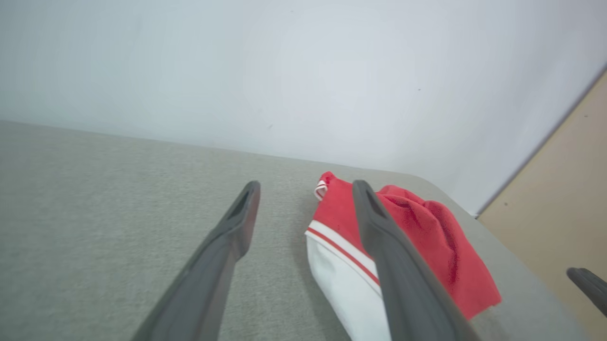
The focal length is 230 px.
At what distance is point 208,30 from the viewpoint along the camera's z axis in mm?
415

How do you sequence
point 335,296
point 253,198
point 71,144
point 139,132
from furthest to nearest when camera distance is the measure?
point 139,132 → point 71,144 → point 335,296 → point 253,198

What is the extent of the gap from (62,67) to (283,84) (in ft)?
1.319

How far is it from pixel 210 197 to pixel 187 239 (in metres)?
0.069

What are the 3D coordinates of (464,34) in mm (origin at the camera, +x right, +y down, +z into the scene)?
(393, -353, 533)

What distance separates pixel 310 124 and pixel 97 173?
43.9 cm

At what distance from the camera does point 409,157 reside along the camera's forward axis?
2.380 ft

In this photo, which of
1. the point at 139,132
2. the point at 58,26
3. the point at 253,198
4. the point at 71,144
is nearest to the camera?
the point at 253,198

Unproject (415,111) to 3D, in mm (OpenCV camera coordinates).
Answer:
(309, -191, 624)

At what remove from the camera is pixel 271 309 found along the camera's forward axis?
19.3 centimetres

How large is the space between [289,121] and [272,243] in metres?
0.377

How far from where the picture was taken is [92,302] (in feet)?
0.490

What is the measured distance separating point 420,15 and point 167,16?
51.1cm

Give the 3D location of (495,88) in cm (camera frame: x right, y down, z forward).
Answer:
(56.8, -27.1, 64.9)

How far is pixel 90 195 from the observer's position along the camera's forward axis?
0.214m

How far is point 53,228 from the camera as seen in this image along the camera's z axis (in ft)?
0.579

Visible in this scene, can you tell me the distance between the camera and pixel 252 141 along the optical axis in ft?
1.850

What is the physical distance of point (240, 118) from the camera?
1.721 feet

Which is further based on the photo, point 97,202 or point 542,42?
point 542,42

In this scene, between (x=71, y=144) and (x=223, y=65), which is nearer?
(x=71, y=144)

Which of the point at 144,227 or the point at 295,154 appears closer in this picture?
the point at 144,227

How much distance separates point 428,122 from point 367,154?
0.196 metres

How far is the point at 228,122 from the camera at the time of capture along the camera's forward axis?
0.522 meters
